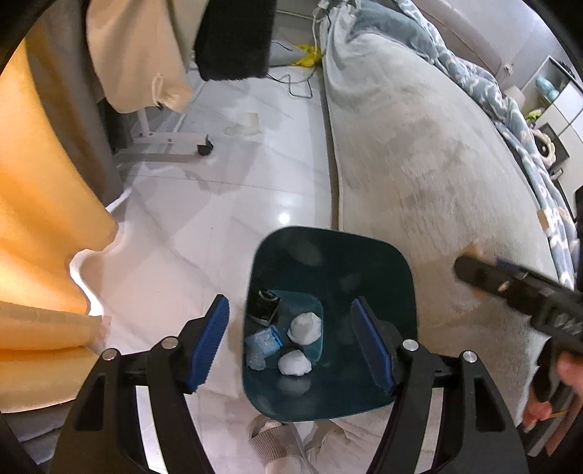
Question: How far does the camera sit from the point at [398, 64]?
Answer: Estimated at 15 inches.

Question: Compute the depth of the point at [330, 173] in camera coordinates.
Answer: Around 28 inches.

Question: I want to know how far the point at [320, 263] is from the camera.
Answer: It's roughly 14 inches from the lens.

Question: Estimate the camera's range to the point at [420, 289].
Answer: The point at [420, 289] sits about 10 inches away.

